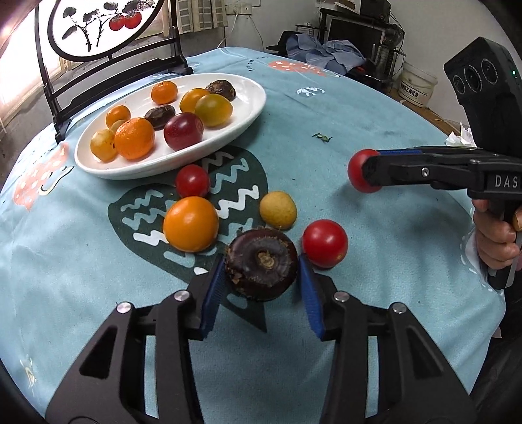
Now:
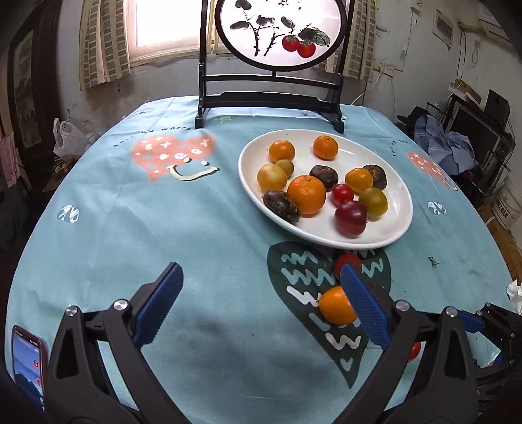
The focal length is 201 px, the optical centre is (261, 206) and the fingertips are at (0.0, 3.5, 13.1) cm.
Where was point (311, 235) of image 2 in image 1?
[135, 168]
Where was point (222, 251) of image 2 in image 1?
[79, 234]
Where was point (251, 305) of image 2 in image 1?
[109, 271]
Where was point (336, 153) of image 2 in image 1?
[176, 92]
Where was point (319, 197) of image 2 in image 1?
[144, 132]
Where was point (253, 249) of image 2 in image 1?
[98, 216]
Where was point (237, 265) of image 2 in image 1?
[91, 239]
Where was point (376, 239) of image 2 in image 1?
[215, 137]
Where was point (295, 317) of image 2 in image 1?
[152, 265]
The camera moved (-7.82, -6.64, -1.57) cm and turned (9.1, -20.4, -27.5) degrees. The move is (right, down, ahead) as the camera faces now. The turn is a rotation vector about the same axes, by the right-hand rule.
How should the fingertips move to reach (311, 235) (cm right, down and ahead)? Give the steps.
Same point in image 1: (135, 168)
Lens distortion: too large to triangulate
Depth by eye: about 17.7 cm
Right of the camera = (x - centre x) * depth / focal length = (311 - 261) * 17.7 / 201 = 4.4 cm
Down from the camera = (y - centre y) * depth / focal length = (235 - 206) * 17.7 / 201 = 2.6 cm
Offset = (right, down, depth) - fingertips = (4.4, 2.6, 17.7) - (0.0, 3.5, 13.1) = (4.4, -0.9, 4.6) cm
Between the fingers? no
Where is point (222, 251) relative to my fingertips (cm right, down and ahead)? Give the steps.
Same point in image 1: (79, 234)
Lens distortion: too large to triangulate
Depth by eye: about 19.9 cm
Right of the camera = (x - centre x) * depth / focal length = (222 - 261) * 19.9 / 201 = -3.9 cm
Down from the camera = (y - centre y) * depth / focal length = (251 - 206) * 19.9 / 201 = 4.5 cm
Offset = (right, down, depth) - fingertips = (-3.9, 4.5, 19.9) - (0.0, 3.5, 13.1) = (-3.9, 1.0, 6.8) cm
Between the fingers? no
